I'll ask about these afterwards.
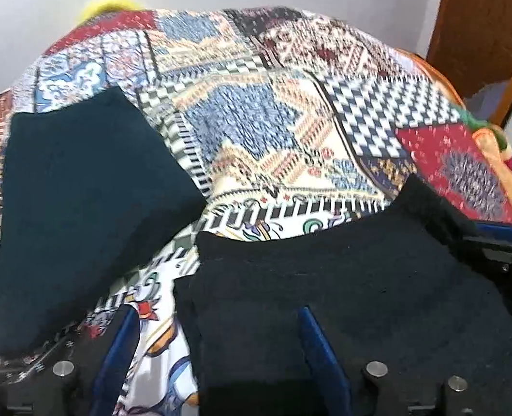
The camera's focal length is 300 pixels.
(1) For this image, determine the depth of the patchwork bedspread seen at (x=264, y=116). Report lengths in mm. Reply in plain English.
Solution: The distance between the lens and the patchwork bedspread seen at (x=264, y=116) is 287 mm.
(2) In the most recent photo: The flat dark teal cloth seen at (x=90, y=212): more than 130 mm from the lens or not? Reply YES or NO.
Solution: YES
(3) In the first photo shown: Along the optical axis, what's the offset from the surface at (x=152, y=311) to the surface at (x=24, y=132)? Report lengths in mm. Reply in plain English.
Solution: The difference in camera distance, the surface at (x=24, y=132) minus the surface at (x=152, y=311), is 140 mm.
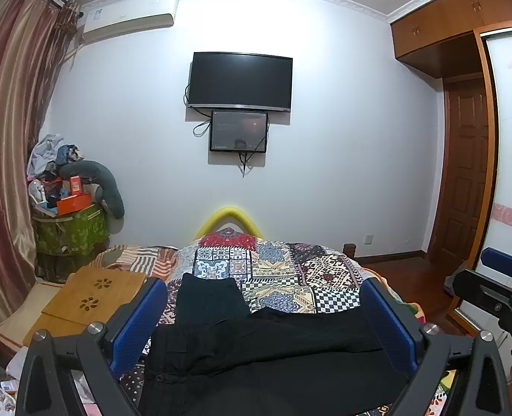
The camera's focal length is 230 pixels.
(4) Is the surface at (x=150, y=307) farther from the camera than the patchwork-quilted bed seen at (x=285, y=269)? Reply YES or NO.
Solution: NO
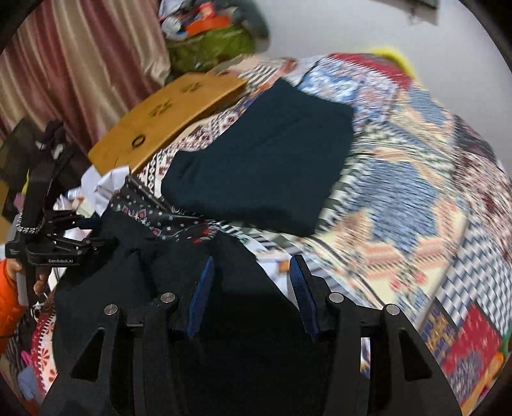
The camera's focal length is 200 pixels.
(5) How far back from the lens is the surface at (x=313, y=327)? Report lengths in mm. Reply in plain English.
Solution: The surface at (x=313, y=327) appears at a camera distance of 64 mm.
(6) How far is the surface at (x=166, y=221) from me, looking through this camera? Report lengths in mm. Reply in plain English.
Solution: The depth at the surface at (x=166, y=221) is 283 mm.
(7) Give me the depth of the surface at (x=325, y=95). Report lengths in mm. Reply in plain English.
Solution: By my estimate, the surface at (x=325, y=95) is 368 mm from the camera.
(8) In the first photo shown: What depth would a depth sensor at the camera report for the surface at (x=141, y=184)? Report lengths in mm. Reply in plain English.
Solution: The distance between the lens and the surface at (x=141, y=184) is 231 mm.
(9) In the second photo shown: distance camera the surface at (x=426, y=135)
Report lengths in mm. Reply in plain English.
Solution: The camera is separated from the surface at (x=426, y=135) by 1791 mm.
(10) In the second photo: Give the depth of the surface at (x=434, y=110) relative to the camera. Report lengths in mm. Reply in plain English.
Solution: Looking through the camera, the surface at (x=434, y=110) is about 1735 mm away.
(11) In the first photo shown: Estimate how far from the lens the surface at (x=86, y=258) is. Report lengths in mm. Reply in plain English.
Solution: The surface at (x=86, y=258) is at a depth of 211 mm.
